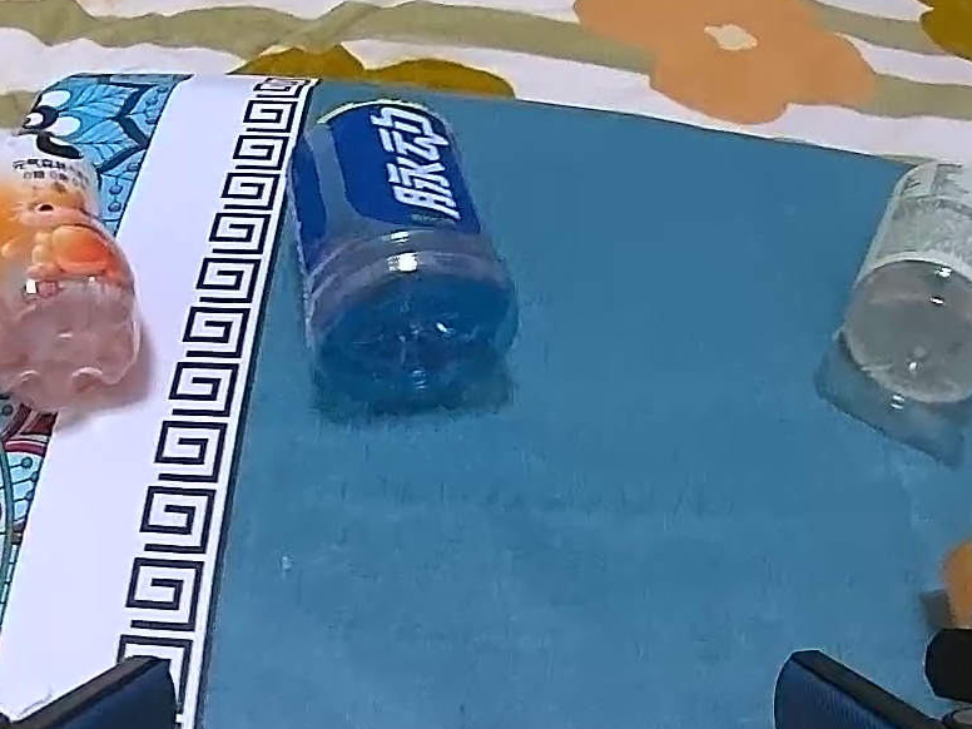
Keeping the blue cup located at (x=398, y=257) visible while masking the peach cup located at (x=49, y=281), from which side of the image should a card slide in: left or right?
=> Left.
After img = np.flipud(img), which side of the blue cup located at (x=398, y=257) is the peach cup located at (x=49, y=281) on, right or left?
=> Left.
